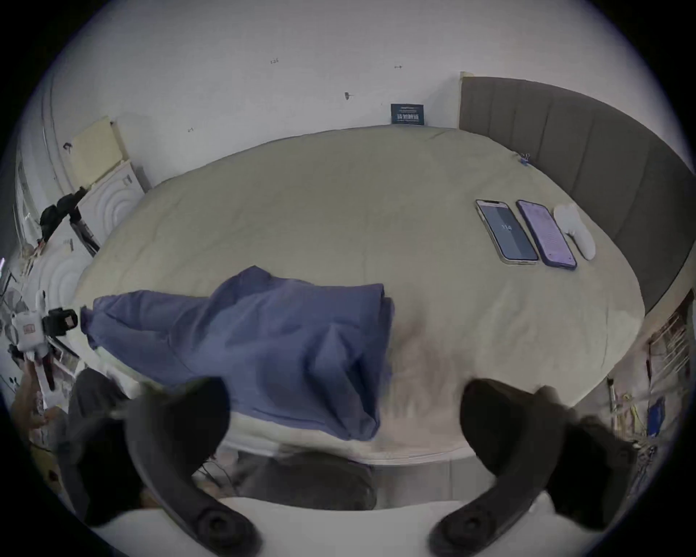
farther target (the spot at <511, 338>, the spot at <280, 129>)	The spot at <280, 129>.
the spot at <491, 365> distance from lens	17 cm.
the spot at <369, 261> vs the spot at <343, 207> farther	The spot at <343, 207>.
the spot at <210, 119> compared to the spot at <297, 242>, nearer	The spot at <297, 242>.
